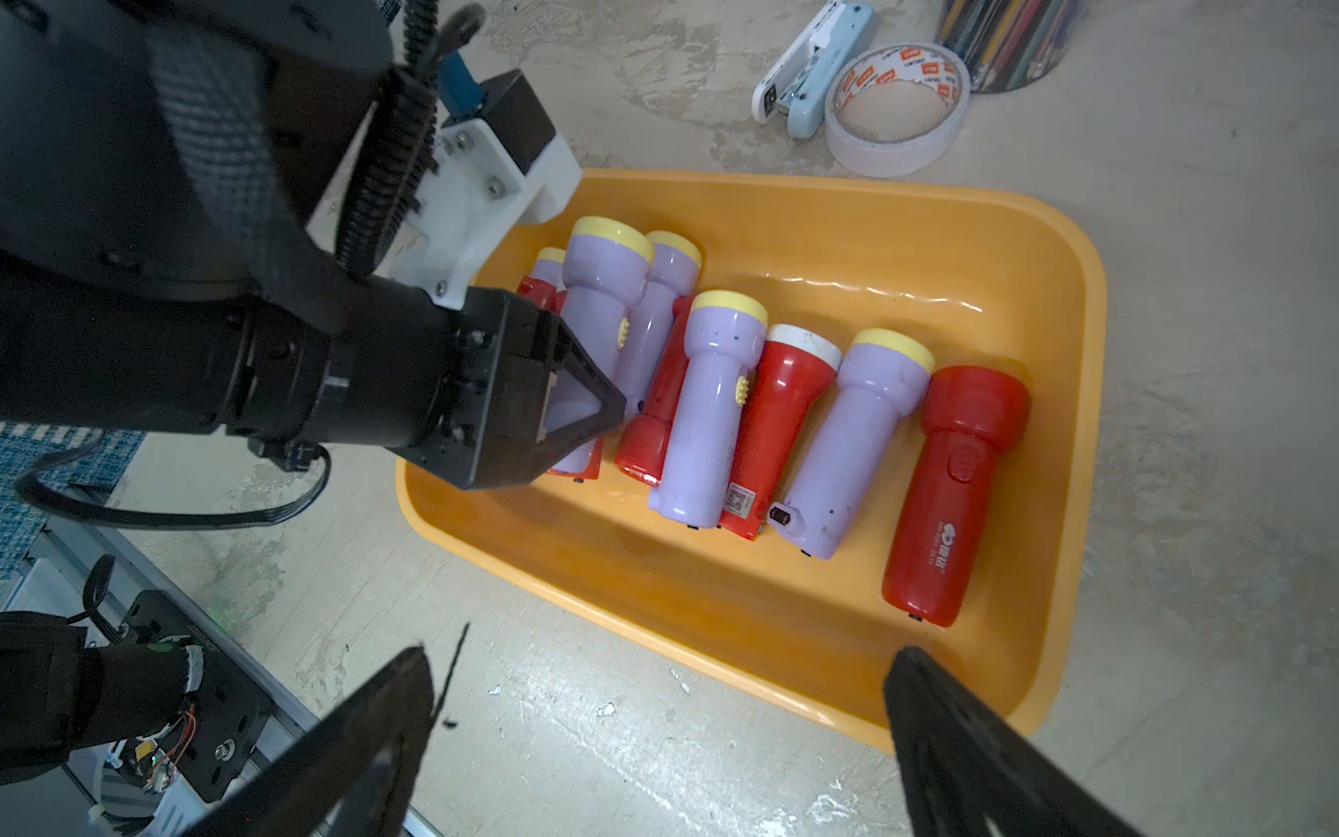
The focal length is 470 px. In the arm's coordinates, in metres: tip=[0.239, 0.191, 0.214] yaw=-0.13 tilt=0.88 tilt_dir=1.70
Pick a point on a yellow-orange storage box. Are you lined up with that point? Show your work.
Yellow-orange storage box: at (726, 652)
Where the gripper would land if lowered straight down: (761, 640)
Gap right in the image ~ -0.014 m
Gap up in the image ~ -0.004 m
Image right, in the arm's axes = (cos(yaw), sin(yaw)) = (cos(-0.13), sin(-0.13)) = (0.992, -0.130)
Image up, in the arm's axes = (-sin(yaw), cos(yaw)) = (0.130, 0.992)
Move = gap right * image right + gap up * image up = -0.014 * (0.992, -0.130) + (-0.004) * (0.130, 0.992) = (-0.014, -0.002) m
New position = tip + move = (0.239, 0.191) + (-0.014, -0.002) = (0.225, 0.189) m
Distance to move = sqrt((-0.014)**2 + (-0.002)**2) = 0.014 m
Lined up (within 0.02 m)? 0.014 < 0.02, so yes
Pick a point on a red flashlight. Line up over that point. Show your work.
Red flashlight: at (956, 491)
Where the gripper would land if lowered straight down: (761, 640)
Gap right in the image ~ 0.101 m
Gap up in the image ~ 0.066 m
Image right, in the arm's axes = (cos(yaw), sin(yaw)) = (cos(-0.13), sin(-0.13)) = (0.992, -0.130)
Image up, in the arm's axes = (-sin(yaw), cos(yaw)) = (0.130, 0.992)
Move = gap right * image right + gap up * image up = 0.101 * (0.992, -0.130) + 0.066 * (0.130, 0.992) = (0.109, 0.052) m
New position = tip + move = (0.239, 0.191) + (0.109, 0.052) = (0.348, 0.243) m
Distance to move = sqrt(0.109**2 + 0.052**2) = 0.121 m
Lined up before the move (within 0.02 m)? 0.121 >= 0.02, so no
